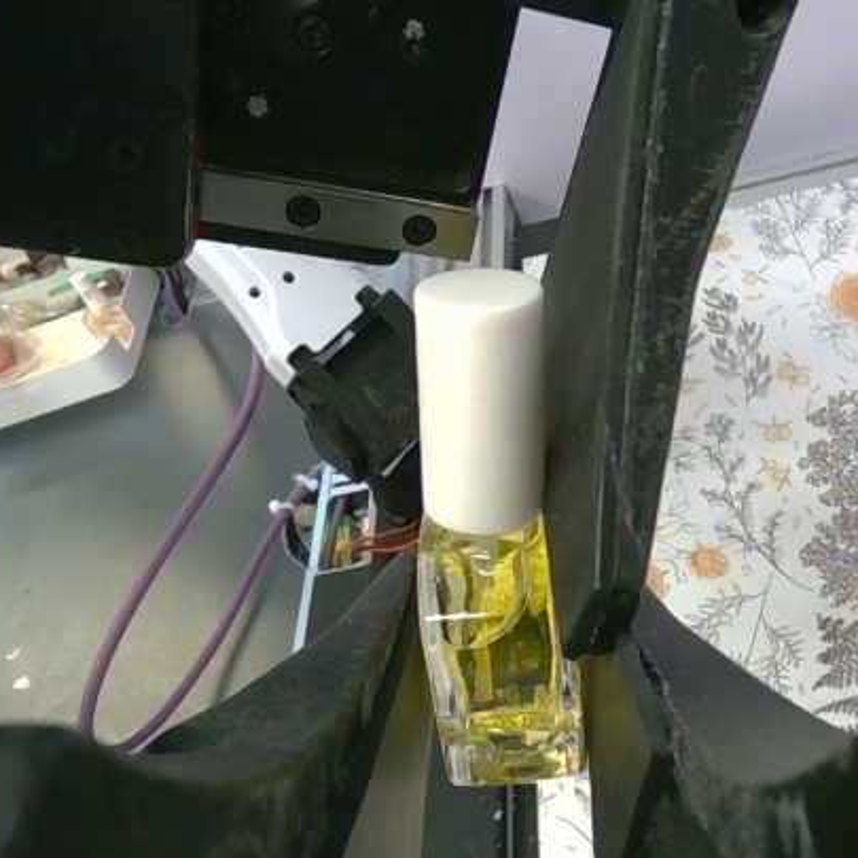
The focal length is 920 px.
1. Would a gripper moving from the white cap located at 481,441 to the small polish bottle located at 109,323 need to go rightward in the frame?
no
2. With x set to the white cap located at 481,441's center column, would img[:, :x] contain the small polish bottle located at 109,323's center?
yes
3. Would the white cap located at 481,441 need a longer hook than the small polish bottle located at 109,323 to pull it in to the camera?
no
